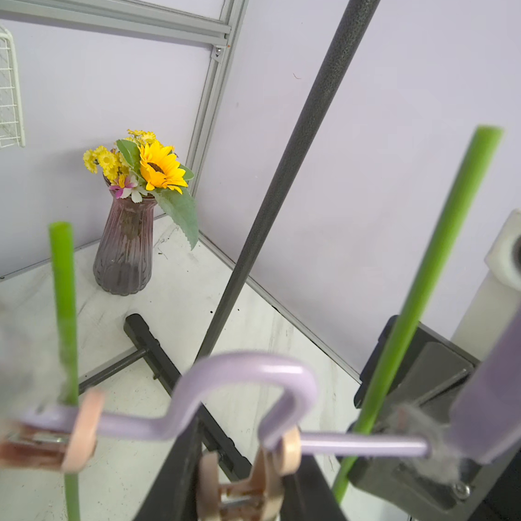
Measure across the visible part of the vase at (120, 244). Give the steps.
Real size ≈ 8.9 cm
Edge pixels: (99, 243), (151, 247)
Size in the image = √((151 - 99)² + (247 - 243)²) = 52 px
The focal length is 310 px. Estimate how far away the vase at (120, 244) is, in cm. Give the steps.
Distance = focal length · real size / size in the image = 310 · 8.9 / 52 = 53.1 cm
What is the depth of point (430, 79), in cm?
45.0
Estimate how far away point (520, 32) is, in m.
0.384
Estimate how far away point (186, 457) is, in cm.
7.5
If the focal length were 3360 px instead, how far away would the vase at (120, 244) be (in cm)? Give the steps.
Distance = focal length · real size / size in the image = 3360 · 8.9 / 52 = 575.1 cm
